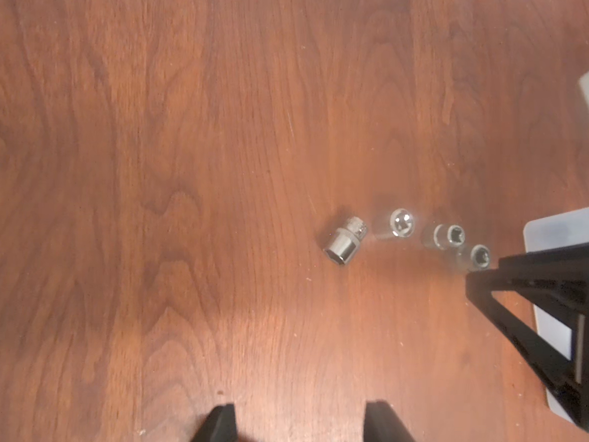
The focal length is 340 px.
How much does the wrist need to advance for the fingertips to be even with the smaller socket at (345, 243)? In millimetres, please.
102 millimetres
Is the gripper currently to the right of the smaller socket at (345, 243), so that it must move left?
no
